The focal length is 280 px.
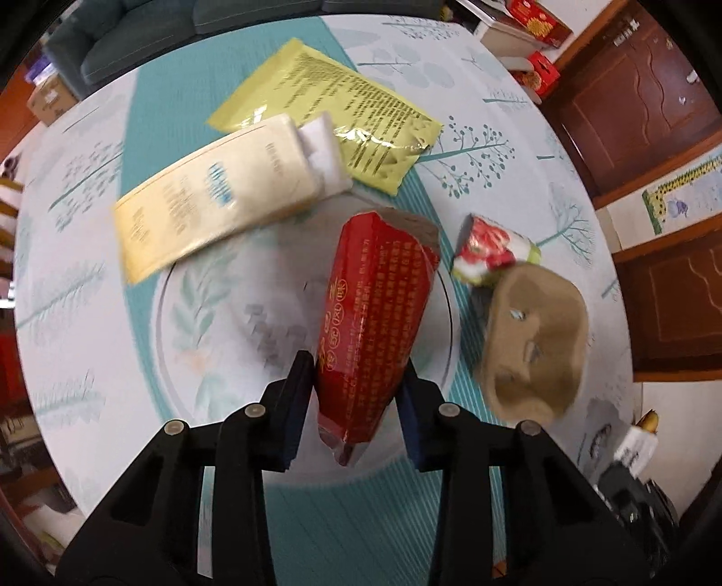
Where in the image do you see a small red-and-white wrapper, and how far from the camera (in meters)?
(492, 248), 0.164 meters

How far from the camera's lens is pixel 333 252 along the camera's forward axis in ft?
0.563

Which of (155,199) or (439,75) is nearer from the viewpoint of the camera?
(155,199)

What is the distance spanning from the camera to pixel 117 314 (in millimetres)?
138

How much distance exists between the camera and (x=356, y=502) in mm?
145

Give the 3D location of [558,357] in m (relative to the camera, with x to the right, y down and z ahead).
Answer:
(0.147, 0.053, 0.157)

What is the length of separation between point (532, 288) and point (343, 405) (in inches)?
5.65

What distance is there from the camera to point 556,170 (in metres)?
0.232

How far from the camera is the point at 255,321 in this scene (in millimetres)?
157

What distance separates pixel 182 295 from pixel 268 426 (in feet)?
0.390

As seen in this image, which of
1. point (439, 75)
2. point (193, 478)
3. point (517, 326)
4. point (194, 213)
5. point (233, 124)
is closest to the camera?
point (193, 478)

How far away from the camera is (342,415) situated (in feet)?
0.311

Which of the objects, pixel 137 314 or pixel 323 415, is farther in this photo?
pixel 137 314

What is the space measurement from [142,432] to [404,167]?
0.848ft

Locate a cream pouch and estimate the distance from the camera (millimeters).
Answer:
(212, 199), 124 millimeters

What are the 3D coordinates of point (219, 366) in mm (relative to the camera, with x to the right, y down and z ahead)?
(-81, 49, 148)

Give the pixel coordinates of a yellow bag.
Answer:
[334, 108]

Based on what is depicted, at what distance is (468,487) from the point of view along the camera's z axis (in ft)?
0.156

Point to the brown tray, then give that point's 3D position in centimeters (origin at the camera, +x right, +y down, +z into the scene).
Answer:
(537, 334), at (14.0, 3.8, 17.8)

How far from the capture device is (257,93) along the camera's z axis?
0.155 m

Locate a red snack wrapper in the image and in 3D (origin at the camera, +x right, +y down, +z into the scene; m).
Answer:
[375, 325], at (0.006, 0.013, 0.089)

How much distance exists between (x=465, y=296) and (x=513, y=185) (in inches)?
4.82
